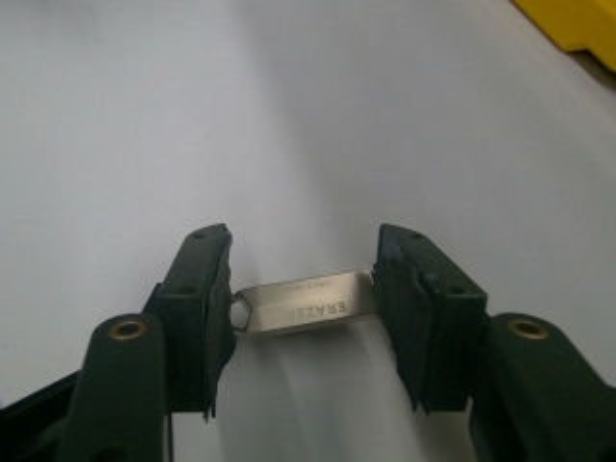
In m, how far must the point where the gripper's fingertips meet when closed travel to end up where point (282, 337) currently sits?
0.022

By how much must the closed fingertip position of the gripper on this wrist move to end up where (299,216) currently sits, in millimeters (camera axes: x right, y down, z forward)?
(-1, -11, 24)

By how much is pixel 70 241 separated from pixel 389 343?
0.097m

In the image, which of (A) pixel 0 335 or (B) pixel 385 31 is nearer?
(A) pixel 0 335

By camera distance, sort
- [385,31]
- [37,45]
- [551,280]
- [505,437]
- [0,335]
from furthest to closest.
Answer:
[385,31], [37,45], [551,280], [0,335], [505,437]

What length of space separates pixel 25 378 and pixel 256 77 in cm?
13.2

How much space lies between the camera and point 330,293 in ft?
0.306

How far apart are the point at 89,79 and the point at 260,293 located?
12.4 cm

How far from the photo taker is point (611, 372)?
12.4cm

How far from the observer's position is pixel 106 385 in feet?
0.173

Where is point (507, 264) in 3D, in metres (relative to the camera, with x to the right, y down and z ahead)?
(0.063, 0.011, 0.138)

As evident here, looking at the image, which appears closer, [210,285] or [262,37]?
[210,285]

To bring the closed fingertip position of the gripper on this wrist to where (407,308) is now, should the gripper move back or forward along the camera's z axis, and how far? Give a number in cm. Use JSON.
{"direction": "back", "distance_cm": 2.9}

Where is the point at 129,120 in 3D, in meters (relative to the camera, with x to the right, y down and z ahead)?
(-0.066, -0.041, 0.148)

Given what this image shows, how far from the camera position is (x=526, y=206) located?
0.152 metres

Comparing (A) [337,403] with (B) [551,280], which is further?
(B) [551,280]

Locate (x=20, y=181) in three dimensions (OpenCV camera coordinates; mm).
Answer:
(-94, -16, 128)

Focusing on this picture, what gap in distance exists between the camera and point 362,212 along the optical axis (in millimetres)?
141

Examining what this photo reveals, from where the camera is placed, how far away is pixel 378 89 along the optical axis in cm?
17.5

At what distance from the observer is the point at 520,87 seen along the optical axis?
188mm

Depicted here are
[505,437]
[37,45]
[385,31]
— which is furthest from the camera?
[385,31]

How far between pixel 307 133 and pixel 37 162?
95mm

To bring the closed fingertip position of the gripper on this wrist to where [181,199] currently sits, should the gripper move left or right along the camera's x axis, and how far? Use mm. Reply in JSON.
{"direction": "left", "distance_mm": 39}

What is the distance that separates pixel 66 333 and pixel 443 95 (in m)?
0.164

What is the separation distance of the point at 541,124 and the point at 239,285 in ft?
0.462

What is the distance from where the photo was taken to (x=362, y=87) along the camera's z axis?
0.174 meters

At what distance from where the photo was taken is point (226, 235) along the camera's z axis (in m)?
0.096
